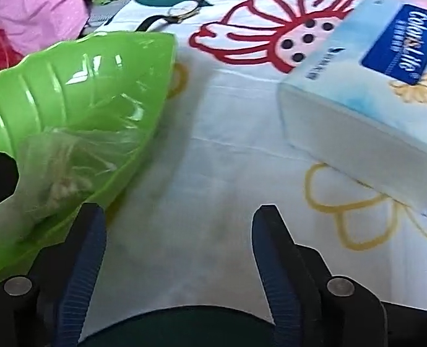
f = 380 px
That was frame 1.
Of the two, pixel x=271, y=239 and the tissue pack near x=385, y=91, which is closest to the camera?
Pixel x=271, y=239, by the look of it.
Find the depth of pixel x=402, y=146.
About 0.149 m from the camera.
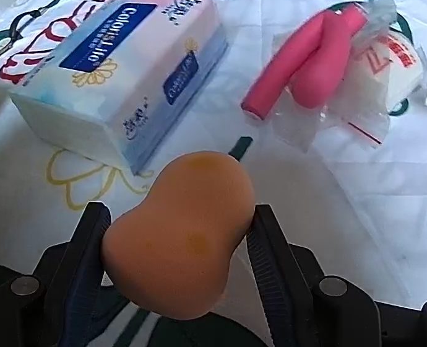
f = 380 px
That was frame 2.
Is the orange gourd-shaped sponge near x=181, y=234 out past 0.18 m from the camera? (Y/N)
N
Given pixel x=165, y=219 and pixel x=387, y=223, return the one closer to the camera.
Should be pixel x=165, y=219.
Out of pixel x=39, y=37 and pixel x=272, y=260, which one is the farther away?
Farther: pixel x=39, y=37
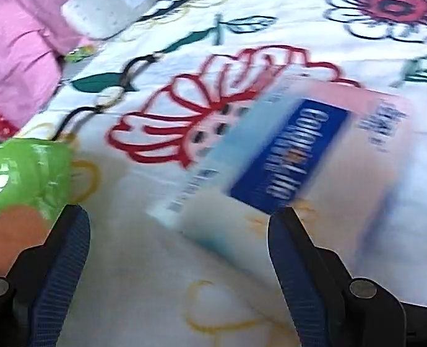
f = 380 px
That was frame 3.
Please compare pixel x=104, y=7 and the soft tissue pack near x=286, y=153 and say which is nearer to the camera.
the soft tissue pack near x=286, y=153
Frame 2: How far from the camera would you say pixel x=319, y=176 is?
It's 0.188 m away.
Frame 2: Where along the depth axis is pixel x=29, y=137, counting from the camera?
Looks like 0.257 m.
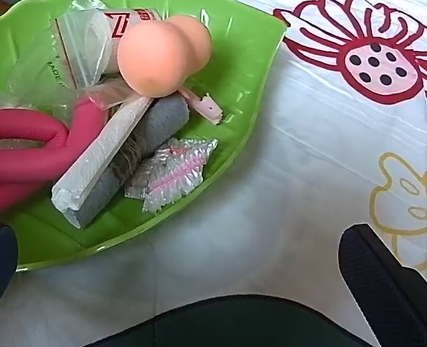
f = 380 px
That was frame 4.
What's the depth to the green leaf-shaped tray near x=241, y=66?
Its depth is about 0.228 m.
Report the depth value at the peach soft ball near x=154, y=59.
That's 0.169 m.
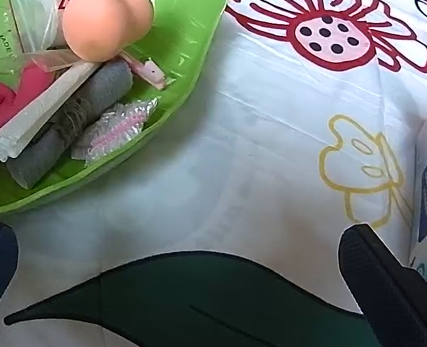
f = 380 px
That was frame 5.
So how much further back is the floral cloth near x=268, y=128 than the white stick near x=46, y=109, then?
I'd say 0.081 m.
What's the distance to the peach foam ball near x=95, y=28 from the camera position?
Its depth is about 0.169 m.
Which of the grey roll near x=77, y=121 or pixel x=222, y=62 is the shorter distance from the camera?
The grey roll near x=77, y=121 is closer.
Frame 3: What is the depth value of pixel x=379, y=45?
The depth is 0.299 m.
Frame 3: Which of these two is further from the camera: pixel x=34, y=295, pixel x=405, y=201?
I'd go with pixel x=405, y=201.
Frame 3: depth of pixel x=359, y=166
Roughly 0.164 m from the viewpoint.
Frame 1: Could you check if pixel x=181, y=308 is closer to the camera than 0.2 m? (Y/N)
Y
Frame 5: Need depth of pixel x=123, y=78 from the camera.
Somewhere near 0.196 m.
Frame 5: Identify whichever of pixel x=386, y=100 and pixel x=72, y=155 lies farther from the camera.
Probably pixel x=386, y=100.
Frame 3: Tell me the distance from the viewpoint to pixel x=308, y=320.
It's roughly 0.083 m from the lens.
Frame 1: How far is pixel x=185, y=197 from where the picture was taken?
I'd say 0.208 m.
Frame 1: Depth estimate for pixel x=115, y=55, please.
Close to 0.258 m.
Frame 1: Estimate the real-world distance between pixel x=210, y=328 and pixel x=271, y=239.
0.078 m or so.
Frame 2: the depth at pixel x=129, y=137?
It's about 0.197 m away.
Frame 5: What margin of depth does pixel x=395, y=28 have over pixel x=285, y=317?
About 0.151 m further away.
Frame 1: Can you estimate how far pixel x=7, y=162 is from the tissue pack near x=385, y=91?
Straight line: 0.163 m.
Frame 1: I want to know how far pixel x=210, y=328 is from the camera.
I'd say 0.159 m.
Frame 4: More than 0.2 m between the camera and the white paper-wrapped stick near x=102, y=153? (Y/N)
N
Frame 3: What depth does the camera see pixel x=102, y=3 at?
It's 1.355 m away.
